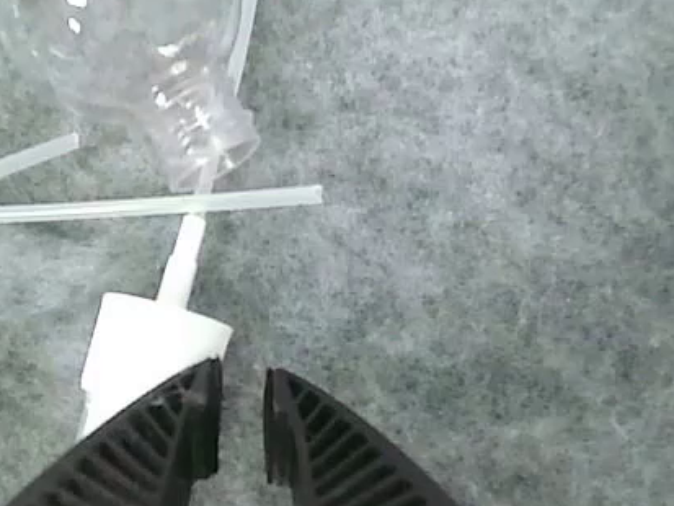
Operator: The spot at x=186, y=328 is how far from the camera, in centimetres? Round it.
Robot: roughly 13 cm
Operator: For this image, determine the depth of the spot at x=279, y=121. Use centimetres. Round it.
Robot: roughly 15 cm
Operator: the spot at x=648, y=420 vs the spot at x=147, y=439, which is further away
Robot: the spot at x=648, y=420
Operator: Where along the depth axis is the spot at x=661, y=250, counting from the camera, in centimetres? Round it.
Robot: roughly 15 cm
Operator: In this picture, how far from the camera is the spot at x=666, y=351, in centimetres? Round it.
Robot: roughly 14 cm
Operator: Where along the depth axis is the spot at x=516, y=338, counting from the camera, in centimetres? Round it.
Robot: roughly 14 cm
